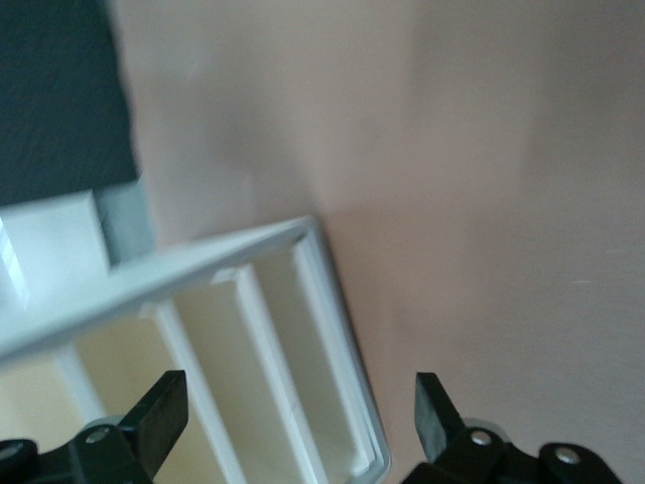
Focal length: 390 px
1. So which is further, point <374, 358> or point <621, 73>?
[A] point <621, 73>
[B] point <374, 358>
B
2. how far away is point <621, 381> from point <374, 358>
[A] 35.8 centimeters
[B] 20.3 centimeters
[C] 63.3 centimeters
[D] 111.9 centimeters
B
3. Depth reading at point <568, 441>?
[A] 12.0 centimeters
[B] 26.1 centimeters
B
4. Let me check the distance from point <268, 93> to point <625, 281>.
[A] 49.5 centimeters
[B] 77.9 centimeters
[C] 31.4 centimeters
[D] 122.6 centimeters
C
5. Less than 10 centimeters from the camera: is that where point <542, 81> is?
[A] No
[B] Yes
A
